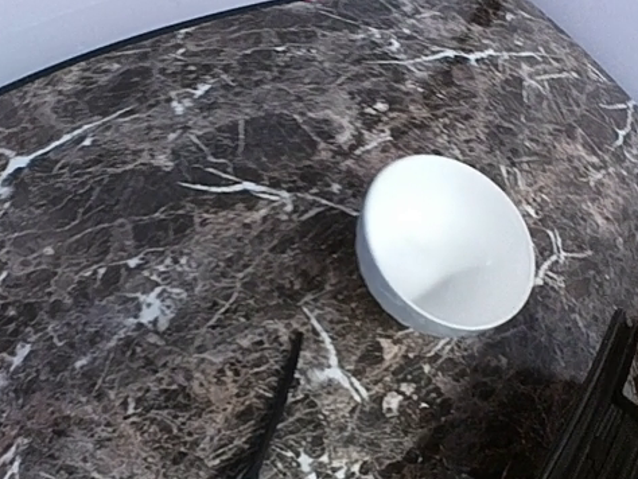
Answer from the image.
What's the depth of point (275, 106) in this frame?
About 0.375 meters.
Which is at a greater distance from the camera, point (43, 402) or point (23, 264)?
Point (23, 264).
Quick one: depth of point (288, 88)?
About 0.390 meters.
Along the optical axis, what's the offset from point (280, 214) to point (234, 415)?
About -0.073 meters.
